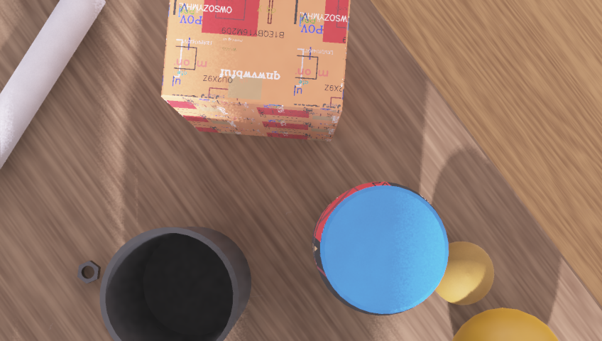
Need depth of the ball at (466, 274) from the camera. Close to 526 mm.
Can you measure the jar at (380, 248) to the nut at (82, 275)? 229 mm or so.
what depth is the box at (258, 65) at Estimated at 417 mm.
